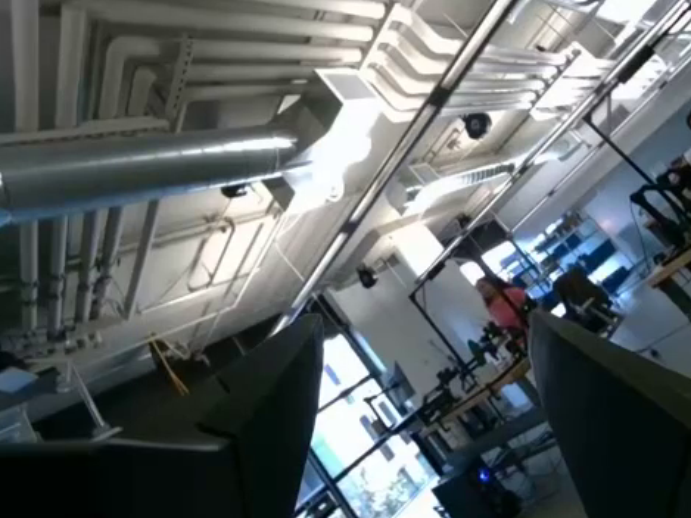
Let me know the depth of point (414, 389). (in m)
Approximately 4.097 m

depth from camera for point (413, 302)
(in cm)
Approximately 436.4 cm

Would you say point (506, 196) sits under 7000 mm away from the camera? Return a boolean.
True

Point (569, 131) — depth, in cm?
Approximately 392.5 cm

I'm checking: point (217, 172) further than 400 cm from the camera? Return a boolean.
False

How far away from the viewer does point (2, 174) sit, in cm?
Approximately 180.4 cm

